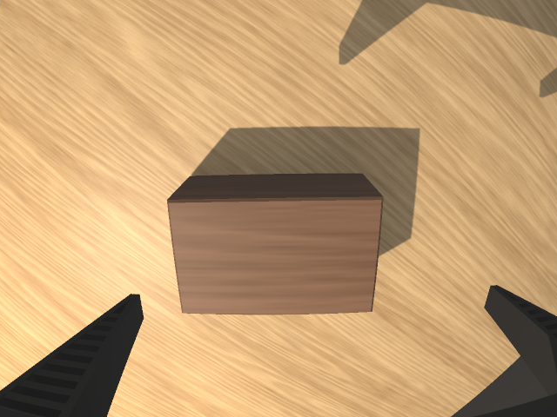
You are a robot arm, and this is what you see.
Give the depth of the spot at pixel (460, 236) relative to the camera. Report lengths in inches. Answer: About 8.2 inches
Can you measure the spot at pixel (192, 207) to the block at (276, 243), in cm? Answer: About 3.8 centimetres
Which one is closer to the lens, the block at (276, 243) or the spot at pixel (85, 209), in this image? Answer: The block at (276, 243)
